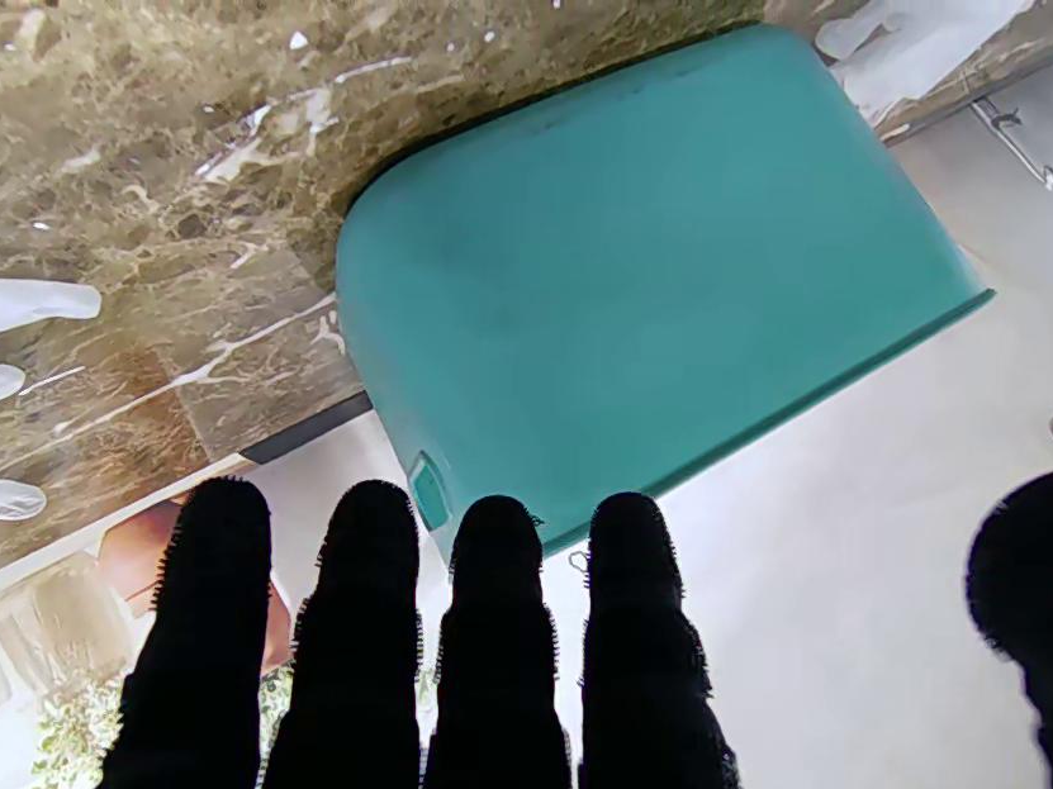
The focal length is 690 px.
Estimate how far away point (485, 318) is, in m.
0.233
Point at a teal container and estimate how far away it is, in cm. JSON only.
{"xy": [640, 264], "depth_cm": 24.3}
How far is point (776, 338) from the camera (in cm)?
24.3
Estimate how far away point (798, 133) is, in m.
0.275
